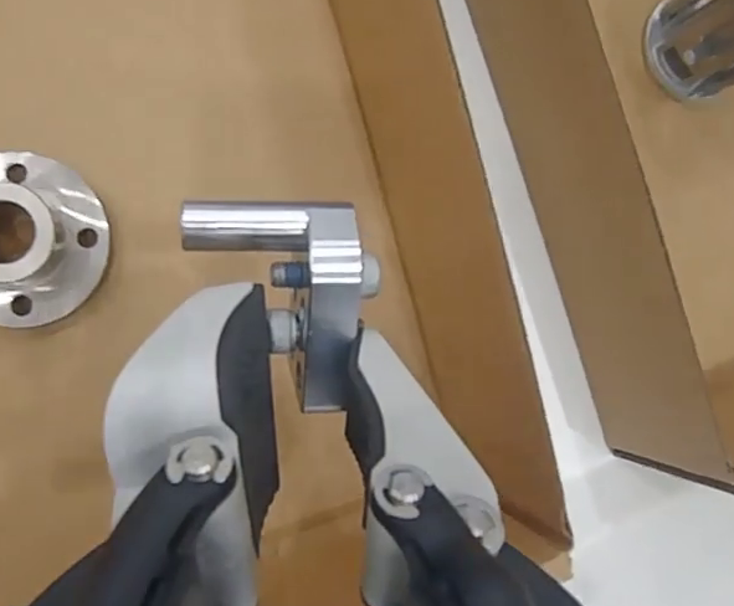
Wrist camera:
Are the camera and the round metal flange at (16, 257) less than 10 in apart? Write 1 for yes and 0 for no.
1
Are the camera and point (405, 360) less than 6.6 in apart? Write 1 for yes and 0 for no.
0
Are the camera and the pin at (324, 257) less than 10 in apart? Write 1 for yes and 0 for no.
1
